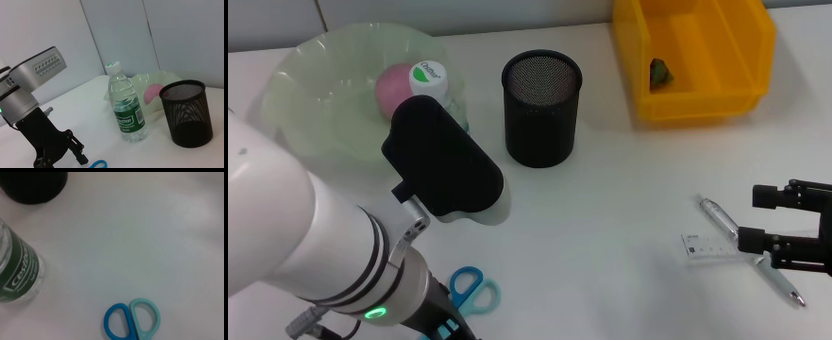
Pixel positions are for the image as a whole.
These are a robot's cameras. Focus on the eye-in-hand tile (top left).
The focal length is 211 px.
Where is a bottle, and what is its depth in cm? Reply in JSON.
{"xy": [126, 105], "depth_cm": 43.4}
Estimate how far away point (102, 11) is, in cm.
84.3
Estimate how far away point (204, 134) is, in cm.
38.7
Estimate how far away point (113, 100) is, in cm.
44.2
